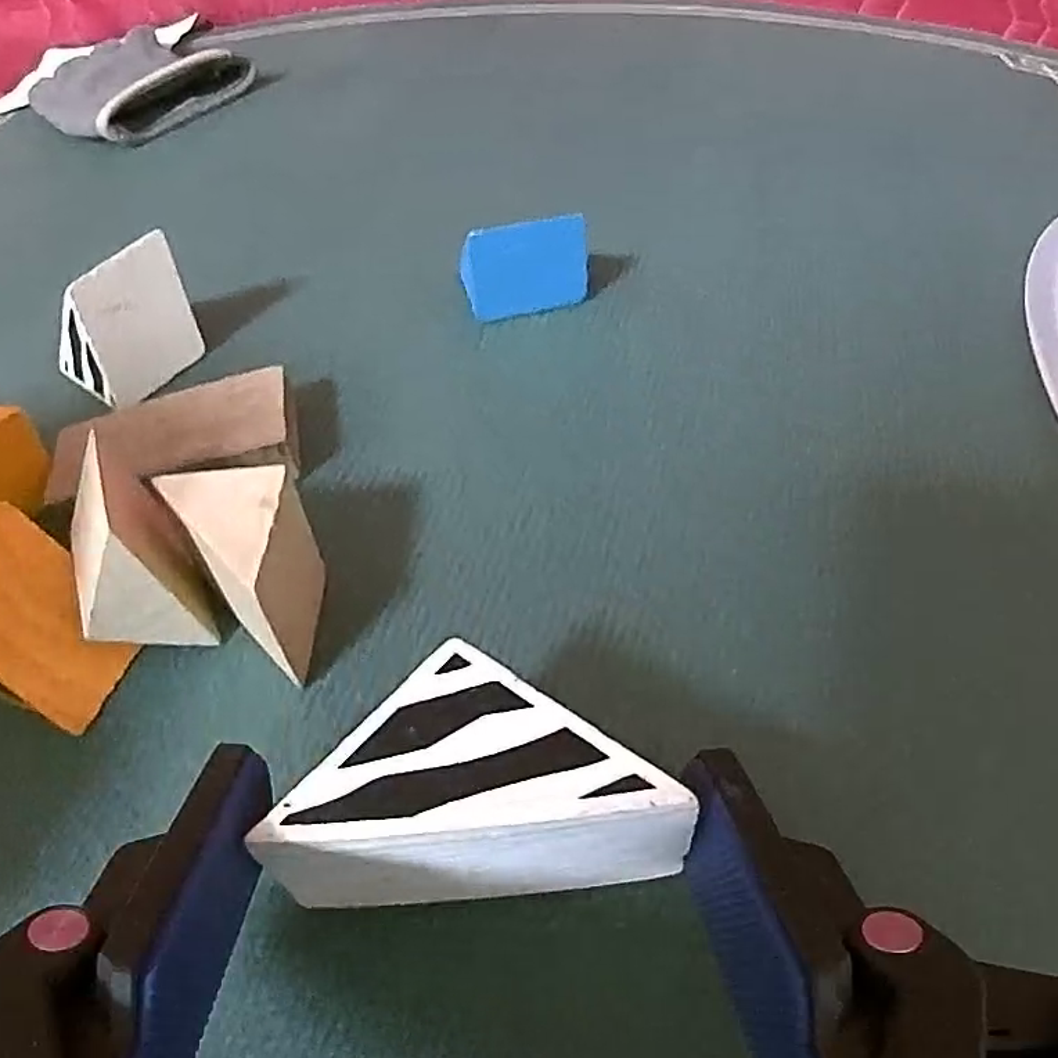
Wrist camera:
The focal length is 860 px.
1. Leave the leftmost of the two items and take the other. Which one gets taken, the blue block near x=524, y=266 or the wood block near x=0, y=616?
The blue block.
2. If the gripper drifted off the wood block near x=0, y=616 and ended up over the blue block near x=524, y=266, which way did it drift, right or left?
Right.
